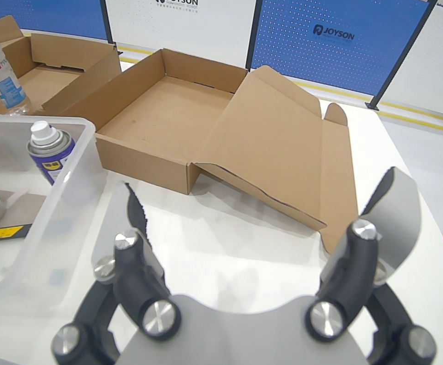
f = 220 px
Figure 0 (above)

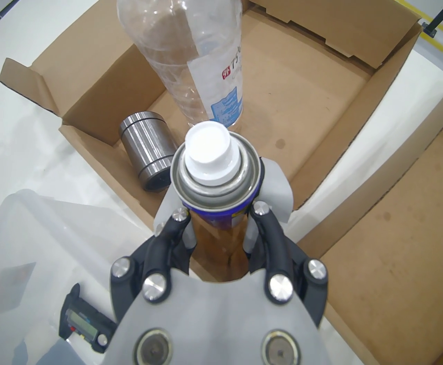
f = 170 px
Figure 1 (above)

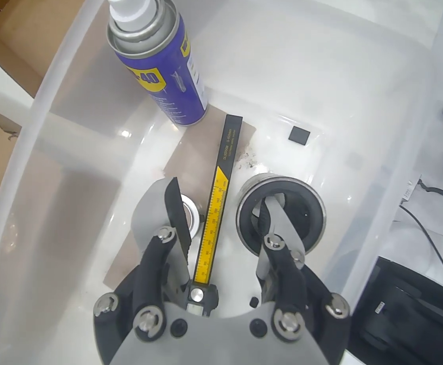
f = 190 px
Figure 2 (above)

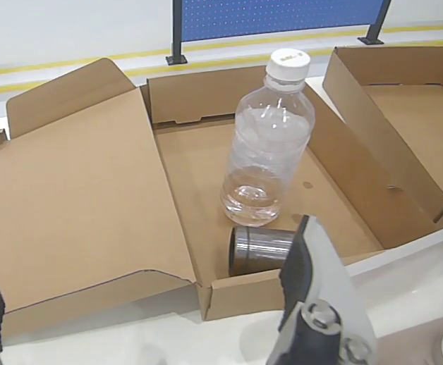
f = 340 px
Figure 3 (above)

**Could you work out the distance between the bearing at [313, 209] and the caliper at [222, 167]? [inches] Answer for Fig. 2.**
3.6 inches

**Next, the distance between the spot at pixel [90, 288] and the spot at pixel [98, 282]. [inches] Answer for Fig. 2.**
0.5 inches

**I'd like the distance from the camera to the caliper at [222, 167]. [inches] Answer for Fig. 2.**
7.1 inches

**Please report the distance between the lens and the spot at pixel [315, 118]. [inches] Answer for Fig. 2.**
7.3 inches

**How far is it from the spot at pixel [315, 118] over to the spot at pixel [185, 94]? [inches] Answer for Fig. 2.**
4.9 inches

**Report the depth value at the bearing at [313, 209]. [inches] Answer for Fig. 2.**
4.4 inches

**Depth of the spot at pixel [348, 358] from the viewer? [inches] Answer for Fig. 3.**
3.5 inches

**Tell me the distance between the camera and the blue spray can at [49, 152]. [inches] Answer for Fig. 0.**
9.5 inches

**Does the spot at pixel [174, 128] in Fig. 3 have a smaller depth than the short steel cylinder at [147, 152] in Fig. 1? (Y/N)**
N

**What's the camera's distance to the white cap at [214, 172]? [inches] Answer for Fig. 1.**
2.7 inches

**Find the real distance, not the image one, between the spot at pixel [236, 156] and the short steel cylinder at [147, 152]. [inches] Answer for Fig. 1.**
4.4 inches

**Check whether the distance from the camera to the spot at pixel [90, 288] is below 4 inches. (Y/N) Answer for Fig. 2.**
N

